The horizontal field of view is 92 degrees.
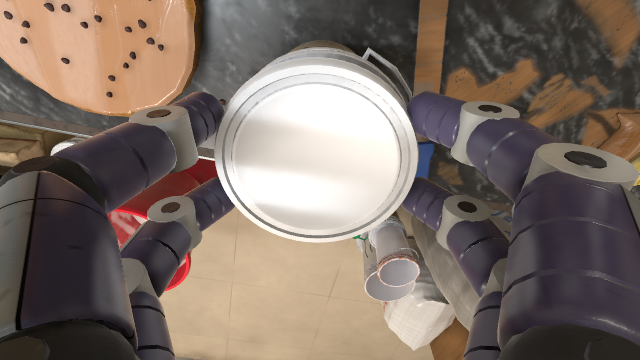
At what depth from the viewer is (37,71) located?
0.986 ft

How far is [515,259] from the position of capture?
0.258 ft

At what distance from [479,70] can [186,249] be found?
318mm

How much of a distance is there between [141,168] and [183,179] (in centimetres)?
101.2

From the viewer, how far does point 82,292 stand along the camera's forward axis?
0.205ft

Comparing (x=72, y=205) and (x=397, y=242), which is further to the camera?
(x=397, y=242)

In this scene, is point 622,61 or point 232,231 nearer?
point 622,61

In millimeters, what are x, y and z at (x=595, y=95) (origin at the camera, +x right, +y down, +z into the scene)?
(295, -90, 331)

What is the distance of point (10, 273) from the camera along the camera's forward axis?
6.2cm

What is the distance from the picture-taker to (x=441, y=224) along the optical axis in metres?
0.187

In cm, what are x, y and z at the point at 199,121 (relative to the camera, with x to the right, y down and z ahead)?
(-6.2, -3.0, 16.0)

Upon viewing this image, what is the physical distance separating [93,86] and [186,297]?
193.1 cm

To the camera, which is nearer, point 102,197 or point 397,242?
point 102,197

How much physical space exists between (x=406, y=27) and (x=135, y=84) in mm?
272

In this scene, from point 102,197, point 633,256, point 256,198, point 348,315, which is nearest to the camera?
point 633,256

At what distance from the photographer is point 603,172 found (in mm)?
97

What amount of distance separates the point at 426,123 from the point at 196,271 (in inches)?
75.14

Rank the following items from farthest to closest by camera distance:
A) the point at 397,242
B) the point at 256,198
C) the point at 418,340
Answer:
the point at 418,340 → the point at 397,242 → the point at 256,198

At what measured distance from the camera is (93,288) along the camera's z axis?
0.065 m

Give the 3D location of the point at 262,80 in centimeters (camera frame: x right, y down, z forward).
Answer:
(-3.0, -5.3, 16.3)

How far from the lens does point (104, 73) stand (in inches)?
11.85

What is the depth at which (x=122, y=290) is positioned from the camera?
0.073 m

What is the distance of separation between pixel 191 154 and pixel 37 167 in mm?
61
